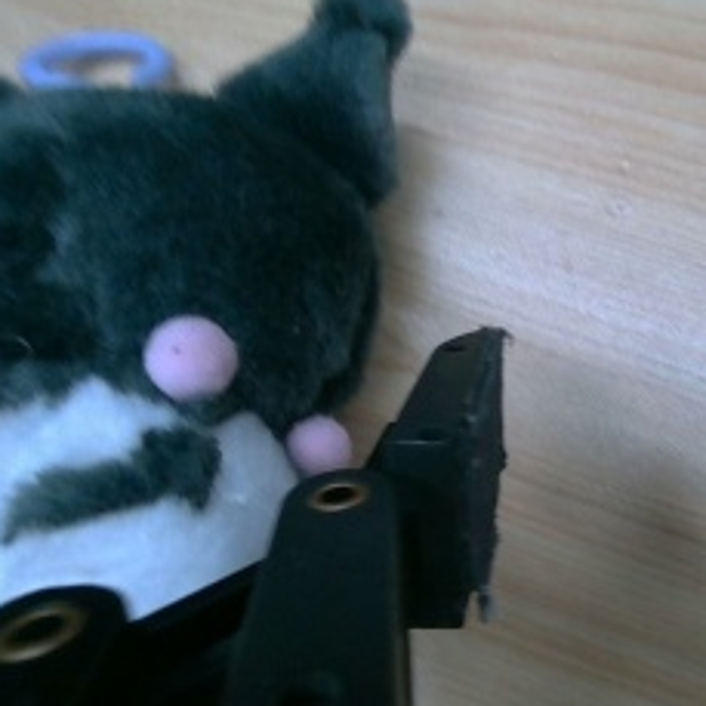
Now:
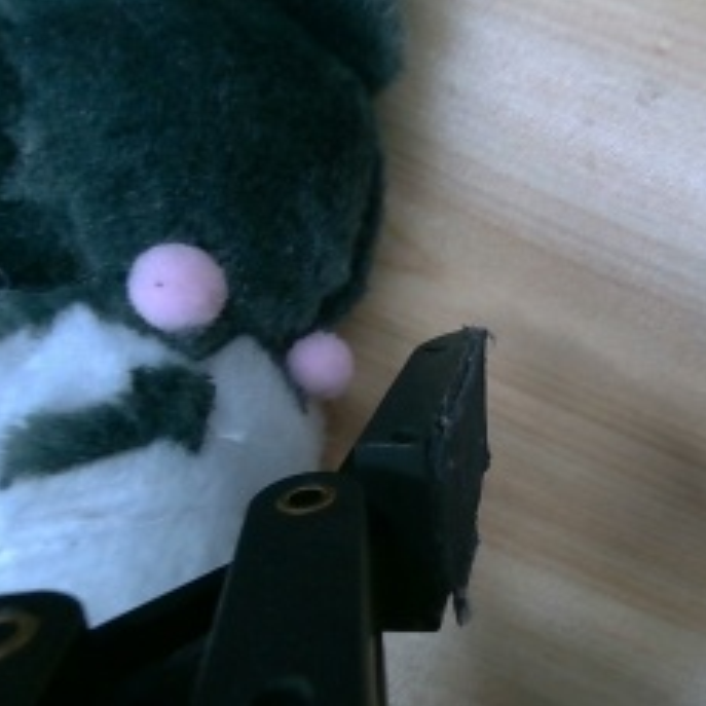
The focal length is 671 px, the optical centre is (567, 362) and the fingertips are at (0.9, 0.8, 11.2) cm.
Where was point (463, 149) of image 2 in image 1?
[451, 260]
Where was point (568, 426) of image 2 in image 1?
[559, 509]
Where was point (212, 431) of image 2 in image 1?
[217, 492]
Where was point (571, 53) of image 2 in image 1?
[544, 177]
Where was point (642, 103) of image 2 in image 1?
[610, 214]
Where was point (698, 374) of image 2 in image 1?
[680, 449]
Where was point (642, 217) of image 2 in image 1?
[618, 309]
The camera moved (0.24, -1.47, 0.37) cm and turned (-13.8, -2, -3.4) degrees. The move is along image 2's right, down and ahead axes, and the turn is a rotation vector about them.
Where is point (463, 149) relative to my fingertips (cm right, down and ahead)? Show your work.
Same point in image 1: (451, 260)
Lens distortion: small
With the camera's turn undone = (451, 260) rotated by (13.8, 2, 3.4) degrees = (479, 79)
Parallax in y = 79 - 149 = -70 px
Pixels from centre = 79 - 362 = -283 px
Depth = (focal length × move down - pixels from centre × move ahead) / parallax = (671 × (-1.47) - (-283) × 0.37) / (-70) = (-986.37 - (-104.71)) / (-70) = -881.66 / (-70) = 12.6 cm
Right of the camera = (x - centre x) × depth / focal length = (463 - 567) × 12.6 / 671 = -2.0 cm
Down from the camera = (y - centre y) × depth / focal length = (149 - 362) × 12.6 / 671 = -4.0 cm
Offset = (right, down, depth) - fingertips = (-2.0, -4.0, 12.6) - (0.9, 0.8, 11.2) = (-2.9, -4.8, 1.4) cm
Would the fingertips close on that exact spot? no
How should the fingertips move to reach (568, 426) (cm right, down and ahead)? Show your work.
Same point in image 1: (559, 509)
Lens distortion: small
With the camera's turn undone = (559, 509) rotated by (13.8, 2, 3.4) degrees = (579, 345)
Parallax in y = 345 - 426 = -81 px
Pixels from centre = 345 - 362 = -17 px
Depth = (focal length × move down - pixels from centre × move ahead) / parallax = (671 × (-1.47) - (-17) × 0.37) / (-81) = (-986.37 - (-6.29)) / (-81) = -980.08 / (-81) = 12.1 cm
Right of the camera = (x - centre x) × depth / focal length = (568 - 567) × 12.1 / 671 = 0.0 cm
Down from the camera = (y - centre y) × depth / focal length = (426 - 362) × 12.1 / 671 = 1.2 cm
Offset = (right, down, depth) - fingertips = (0.0, 1.2, 12.1) - (0.9, 0.8, 11.2) = (-0.9, 0.4, 0.9) cm
Would the fingertips close on that exact spot? maybe
